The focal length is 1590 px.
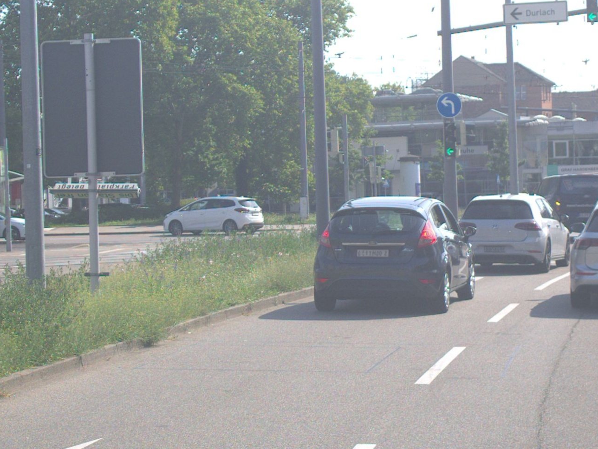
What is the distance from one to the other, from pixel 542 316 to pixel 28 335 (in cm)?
810

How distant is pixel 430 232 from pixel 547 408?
26.1 ft

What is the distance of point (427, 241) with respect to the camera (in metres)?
19.2

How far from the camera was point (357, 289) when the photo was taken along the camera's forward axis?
1923 centimetres

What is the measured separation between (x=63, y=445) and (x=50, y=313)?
388 cm

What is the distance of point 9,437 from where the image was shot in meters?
10.0

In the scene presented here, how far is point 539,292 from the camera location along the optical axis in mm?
23470

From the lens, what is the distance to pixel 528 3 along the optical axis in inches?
1476

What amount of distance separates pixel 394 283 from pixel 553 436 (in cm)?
901

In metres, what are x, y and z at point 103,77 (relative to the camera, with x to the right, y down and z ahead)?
(-2.30, -1.72, 18.68)

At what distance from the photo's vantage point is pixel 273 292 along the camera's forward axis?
20777 mm

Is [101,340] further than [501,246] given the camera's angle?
No

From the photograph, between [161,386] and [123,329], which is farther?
[123,329]

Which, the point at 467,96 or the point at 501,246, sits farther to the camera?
the point at 467,96

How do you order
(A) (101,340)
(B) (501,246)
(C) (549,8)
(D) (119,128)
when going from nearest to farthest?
(A) (101,340) < (D) (119,128) < (B) (501,246) < (C) (549,8)

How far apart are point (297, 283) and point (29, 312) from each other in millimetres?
9165

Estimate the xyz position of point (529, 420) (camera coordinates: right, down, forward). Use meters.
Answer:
(1.55, 1.31, 10.74)

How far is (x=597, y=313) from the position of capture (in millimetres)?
19811

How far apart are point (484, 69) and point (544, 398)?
85.8 ft

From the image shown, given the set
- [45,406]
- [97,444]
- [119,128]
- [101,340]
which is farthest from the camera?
[119,128]

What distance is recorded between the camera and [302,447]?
31.4ft

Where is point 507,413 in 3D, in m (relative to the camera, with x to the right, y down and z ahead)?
(1.43, 1.29, 10.93)

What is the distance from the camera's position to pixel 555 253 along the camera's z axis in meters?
28.5
